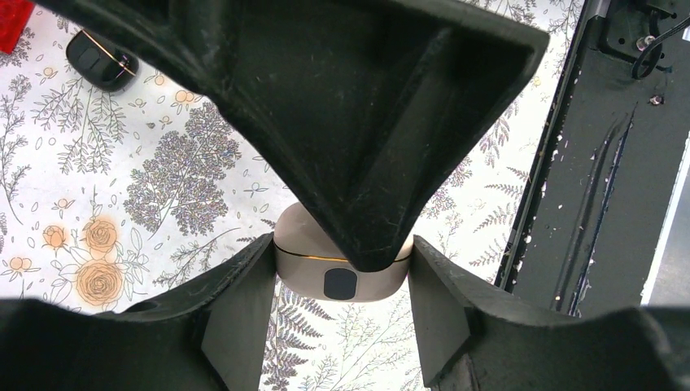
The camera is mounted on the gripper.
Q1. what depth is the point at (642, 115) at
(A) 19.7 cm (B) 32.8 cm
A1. B

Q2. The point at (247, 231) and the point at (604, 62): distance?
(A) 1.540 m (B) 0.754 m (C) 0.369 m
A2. C

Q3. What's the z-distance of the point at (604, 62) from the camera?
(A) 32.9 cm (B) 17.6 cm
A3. A

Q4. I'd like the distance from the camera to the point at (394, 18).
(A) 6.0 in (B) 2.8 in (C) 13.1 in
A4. B

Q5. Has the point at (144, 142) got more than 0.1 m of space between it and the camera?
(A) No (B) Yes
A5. B

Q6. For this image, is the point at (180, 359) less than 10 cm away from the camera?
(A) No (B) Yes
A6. B

